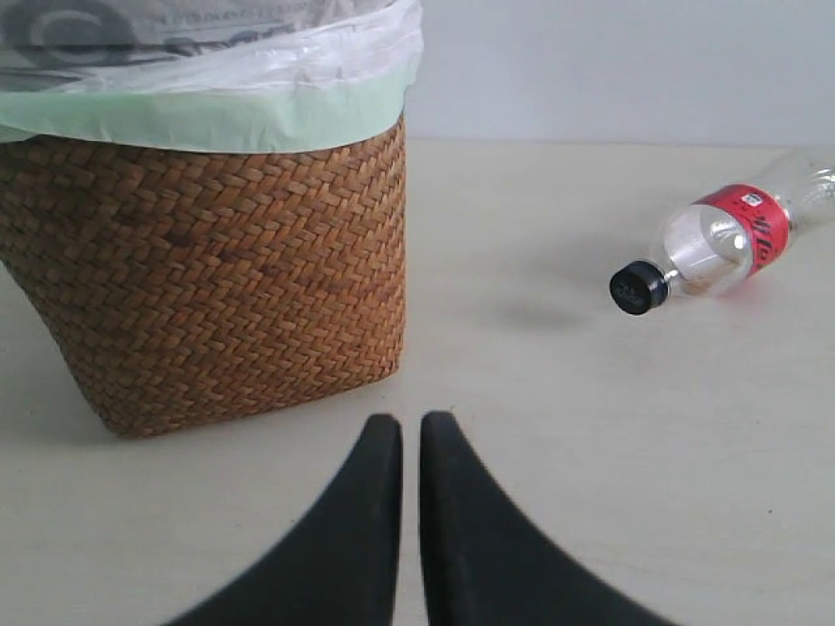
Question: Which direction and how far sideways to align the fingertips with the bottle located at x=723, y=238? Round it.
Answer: Right: 20 centimeters

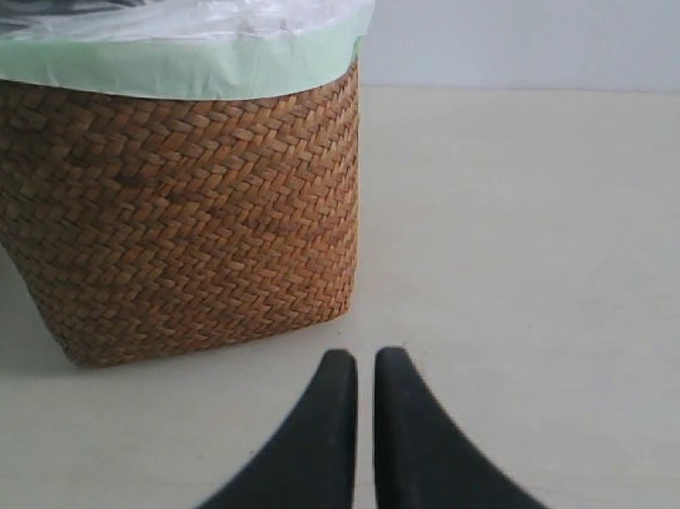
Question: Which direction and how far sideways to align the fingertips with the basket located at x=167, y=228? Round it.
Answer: Left: 9 centimeters

